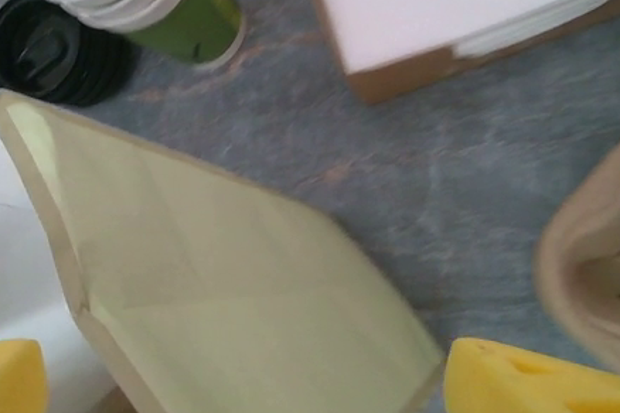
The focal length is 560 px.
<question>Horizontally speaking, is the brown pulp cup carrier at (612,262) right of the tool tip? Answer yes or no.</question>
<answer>Yes</answer>
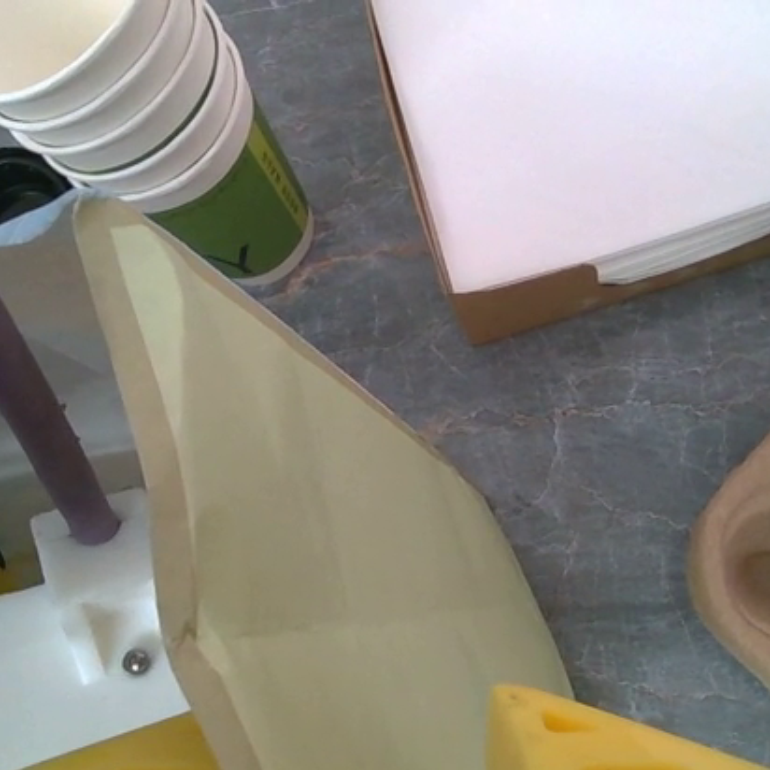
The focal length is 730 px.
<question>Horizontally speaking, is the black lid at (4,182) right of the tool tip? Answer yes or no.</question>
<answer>No</answer>
